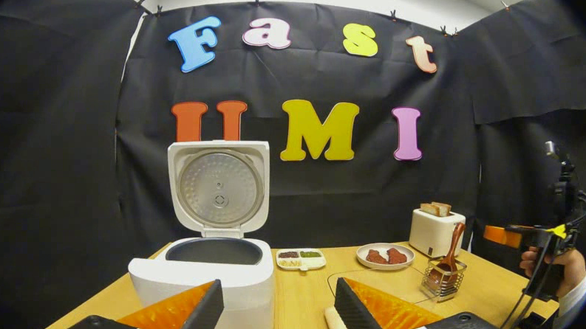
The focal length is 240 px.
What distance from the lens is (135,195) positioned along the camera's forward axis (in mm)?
828

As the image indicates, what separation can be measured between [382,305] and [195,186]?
1.579 ft

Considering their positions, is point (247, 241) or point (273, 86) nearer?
point (247, 241)

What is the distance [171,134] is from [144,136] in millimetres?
130

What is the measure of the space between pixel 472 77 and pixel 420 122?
460mm

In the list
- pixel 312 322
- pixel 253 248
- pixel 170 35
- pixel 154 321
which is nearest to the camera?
pixel 154 321

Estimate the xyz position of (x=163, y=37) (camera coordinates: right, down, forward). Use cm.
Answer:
(-60.6, -71.1, 85.1)

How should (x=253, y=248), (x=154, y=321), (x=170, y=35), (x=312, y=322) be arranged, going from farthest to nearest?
(x=170, y=35)
(x=253, y=248)
(x=312, y=322)
(x=154, y=321)

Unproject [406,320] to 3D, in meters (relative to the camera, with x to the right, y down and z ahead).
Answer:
(0.055, 0.082, 0.078)

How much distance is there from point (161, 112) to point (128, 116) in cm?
16.2

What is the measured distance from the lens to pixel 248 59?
902 mm

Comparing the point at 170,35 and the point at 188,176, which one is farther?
the point at 170,35

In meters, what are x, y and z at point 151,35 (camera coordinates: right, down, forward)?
(-0.679, -0.745, 0.838)

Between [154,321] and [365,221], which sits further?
[365,221]

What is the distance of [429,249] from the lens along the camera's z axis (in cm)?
61.0

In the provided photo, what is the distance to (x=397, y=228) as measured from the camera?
0.989 m

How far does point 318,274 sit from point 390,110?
816mm

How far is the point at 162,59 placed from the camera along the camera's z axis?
2.804 ft

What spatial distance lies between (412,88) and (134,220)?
142.7 cm

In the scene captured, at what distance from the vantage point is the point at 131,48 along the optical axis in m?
0.816

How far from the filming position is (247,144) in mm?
478

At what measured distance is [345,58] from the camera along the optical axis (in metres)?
0.936

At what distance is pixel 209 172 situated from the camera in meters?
0.493
